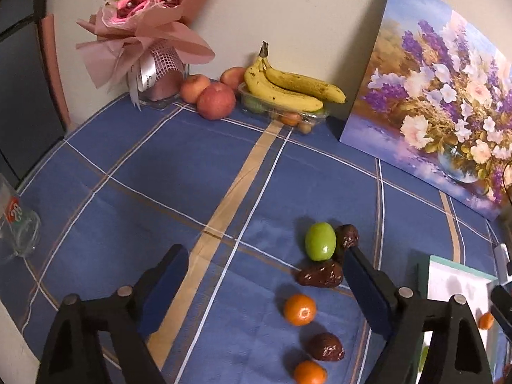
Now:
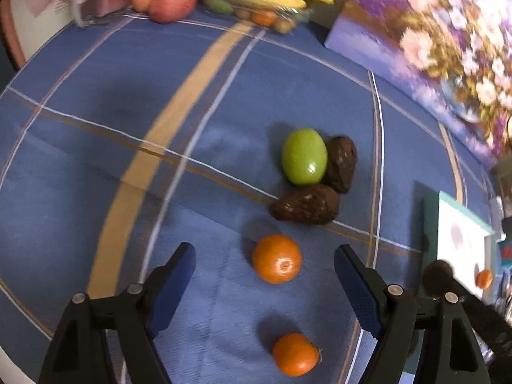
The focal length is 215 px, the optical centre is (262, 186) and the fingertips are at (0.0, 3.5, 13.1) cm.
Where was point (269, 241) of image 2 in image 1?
[295, 298]
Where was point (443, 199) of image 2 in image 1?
[436, 261]
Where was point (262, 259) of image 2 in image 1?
[289, 310]
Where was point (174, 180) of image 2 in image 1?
[230, 256]
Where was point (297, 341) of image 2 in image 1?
[310, 364]
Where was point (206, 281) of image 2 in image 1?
[249, 324]
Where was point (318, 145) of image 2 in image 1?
[330, 234]
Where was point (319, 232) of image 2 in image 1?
[329, 293]
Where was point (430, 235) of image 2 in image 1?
[422, 294]
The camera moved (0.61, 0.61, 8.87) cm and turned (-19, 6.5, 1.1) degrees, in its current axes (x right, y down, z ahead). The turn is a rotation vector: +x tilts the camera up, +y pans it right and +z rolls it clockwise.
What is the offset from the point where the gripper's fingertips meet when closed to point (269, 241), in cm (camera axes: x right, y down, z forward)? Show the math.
Same point in image 1: (295, 298)
Lens distortion: too large to triangulate
Depth by eye ≈ 14.7 cm
Right of the camera ≈ 0.4 cm
Down from the camera ≈ 3.9 cm
From the fingertips = (right, down, depth) - fingertips = (0.4, 3.9, 14.7) - (0.0, 3.5, 13.1) = (0.4, 0.4, 1.6) cm
Between the fingers? maybe
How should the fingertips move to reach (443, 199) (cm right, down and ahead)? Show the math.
Same point in image 1: (436, 261)
Lens distortion: too large to triangulate
Depth by eye ≈ 21.8 cm
Right of the camera ≈ 24.9 cm
Down from the camera ≈ 1.8 cm
From the fingertips = (right, down, depth) - fingertips = (24.9, 1.8, 21.8) - (0.0, 3.5, 13.1) = (24.9, -1.7, 8.7) cm
Between the fingers? no
